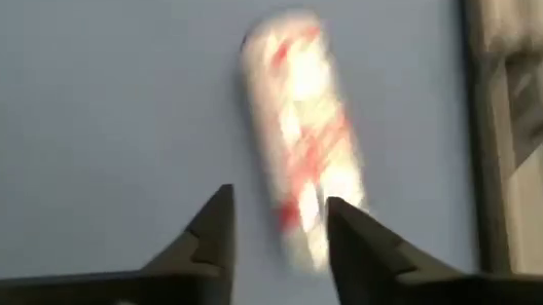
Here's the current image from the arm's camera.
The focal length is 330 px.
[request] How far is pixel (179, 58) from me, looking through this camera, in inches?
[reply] Roughly 10.7 in.
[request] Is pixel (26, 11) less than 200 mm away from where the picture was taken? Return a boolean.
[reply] False
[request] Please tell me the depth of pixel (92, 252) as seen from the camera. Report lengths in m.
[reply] Roughly 0.217 m.
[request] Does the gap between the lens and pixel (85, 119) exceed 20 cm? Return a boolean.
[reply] True
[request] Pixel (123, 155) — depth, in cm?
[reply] Roughly 23.9 cm.
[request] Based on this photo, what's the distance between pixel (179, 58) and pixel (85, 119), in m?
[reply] Roughly 0.087 m.
